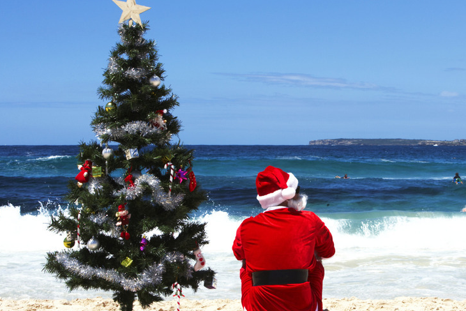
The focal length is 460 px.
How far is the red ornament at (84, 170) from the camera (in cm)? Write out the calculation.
Opposite edges: (89, 160), (80, 182)
Real size ≈ 19.3 cm
Size in pixels = sqrt((89 - 80)^2 + (182 - 160)^2) = 24 px
Depth = focal length * real size / size in pixels = 460 * 19.3 / 24 = 369.9 cm
